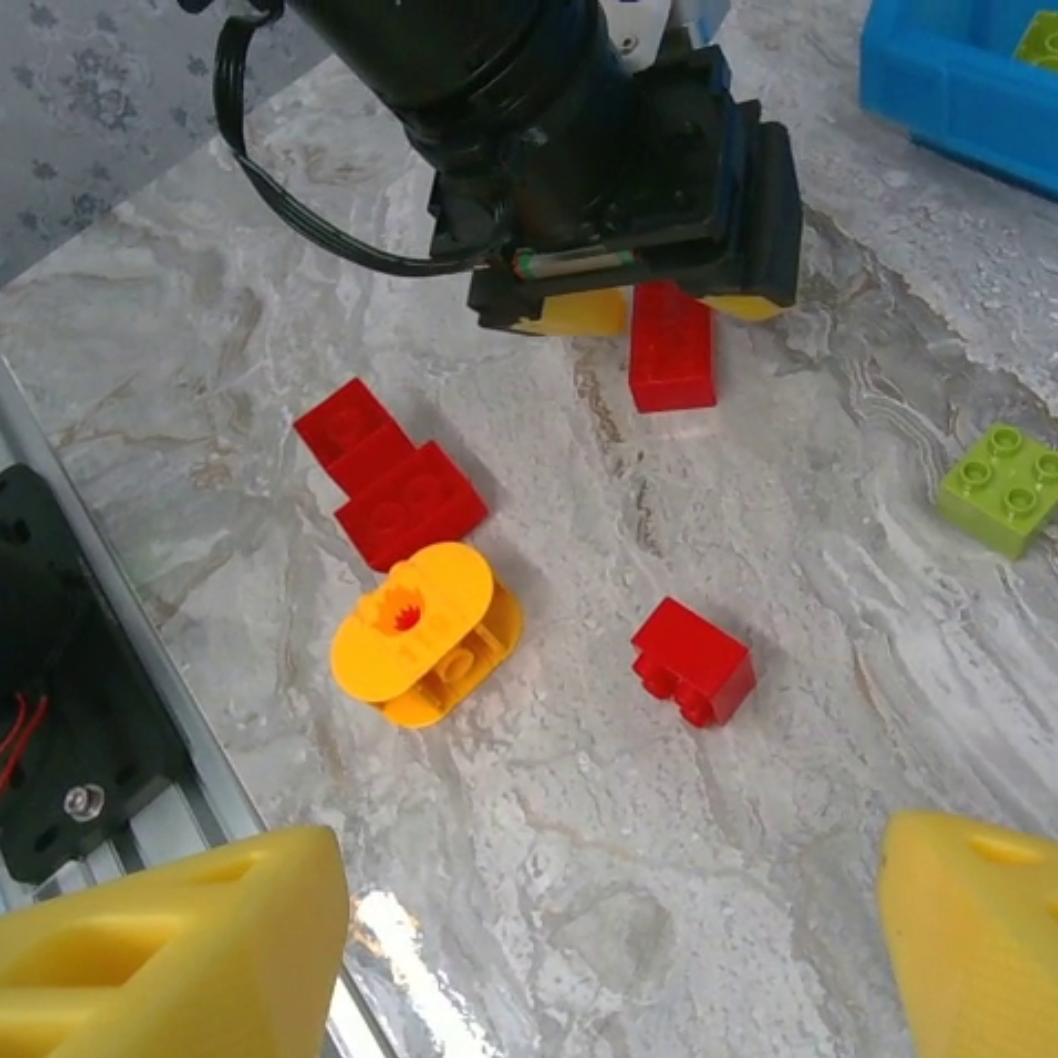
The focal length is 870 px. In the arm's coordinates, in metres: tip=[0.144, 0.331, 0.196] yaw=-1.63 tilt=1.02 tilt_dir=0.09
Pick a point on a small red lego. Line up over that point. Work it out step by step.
Small red lego: pixel (691, 660)
Going straight down, the gripper lands at: (765, 988)
Gap right in the picture ≈ -0.009 m
Gap up in the picture ≈ 0.087 m
Picture right, in the arm's axes = (cos(yaw), sin(yaw)) = (cos(-1.63), sin(-1.63)) = (-0.059, -0.998)
Picture up, in the arm's axes = (-sin(yaw), cos(yaw)) = (0.998, -0.059)
Move = gap right × picture right + gap up × picture up = -0.009 × (-0.059, -0.998) + 0.087 × (0.998, -0.059) = (0.087, 0.004) m
New position = tip + move = (0.144, 0.331) + (0.087, 0.004) = (0.231, 0.335) m
Length of the move = √(0.087² + 0.004²) = 0.087 m
Lined up before the move (within 0.02 m)? 0.087 ≥ 0.02, so no
